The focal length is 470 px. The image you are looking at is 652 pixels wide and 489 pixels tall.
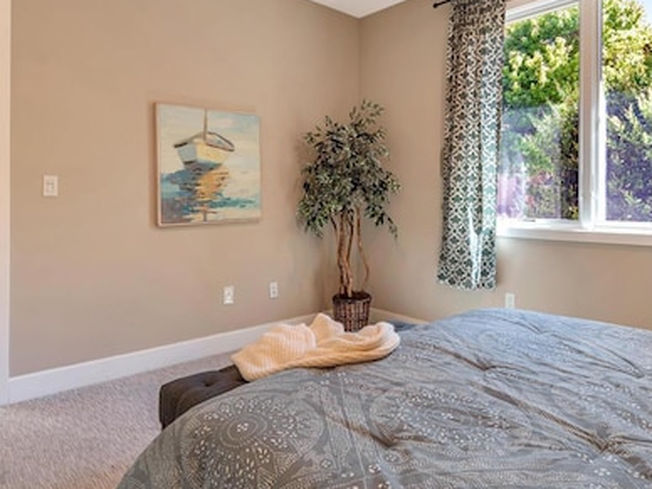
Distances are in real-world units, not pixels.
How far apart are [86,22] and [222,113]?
96cm

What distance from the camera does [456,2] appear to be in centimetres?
332

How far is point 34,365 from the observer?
2.70 m

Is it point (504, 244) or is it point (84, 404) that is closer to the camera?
point (84, 404)

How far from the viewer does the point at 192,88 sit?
315 centimetres

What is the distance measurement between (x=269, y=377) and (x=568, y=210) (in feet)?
8.05

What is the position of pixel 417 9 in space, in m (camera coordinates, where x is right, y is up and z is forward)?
(0.75, 1.91, 3.67)

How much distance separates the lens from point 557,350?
158 centimetres

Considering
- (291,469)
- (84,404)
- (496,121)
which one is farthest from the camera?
(496,121)

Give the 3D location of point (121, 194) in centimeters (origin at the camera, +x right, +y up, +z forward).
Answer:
(-126, 32, 293)

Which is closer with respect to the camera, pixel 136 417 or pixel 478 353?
pixel 478 353

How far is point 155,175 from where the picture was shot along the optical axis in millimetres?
3047

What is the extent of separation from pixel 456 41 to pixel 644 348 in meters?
2.54

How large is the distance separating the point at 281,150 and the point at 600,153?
220 centimetres

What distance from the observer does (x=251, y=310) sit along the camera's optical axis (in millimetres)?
3618

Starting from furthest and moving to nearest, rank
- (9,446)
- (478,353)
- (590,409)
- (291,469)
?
(9,446) > (478,353) > (590,409) > (291,469)

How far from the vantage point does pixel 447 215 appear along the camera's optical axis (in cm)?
348

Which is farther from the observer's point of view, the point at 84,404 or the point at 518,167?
the point at 518,167

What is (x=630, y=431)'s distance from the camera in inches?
40.8

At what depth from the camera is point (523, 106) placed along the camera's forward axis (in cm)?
317

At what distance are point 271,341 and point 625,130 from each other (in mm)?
2422

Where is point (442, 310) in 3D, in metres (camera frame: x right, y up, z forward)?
(0.91, -0.49, 3.71)

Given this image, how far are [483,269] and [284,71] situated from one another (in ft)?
6.96
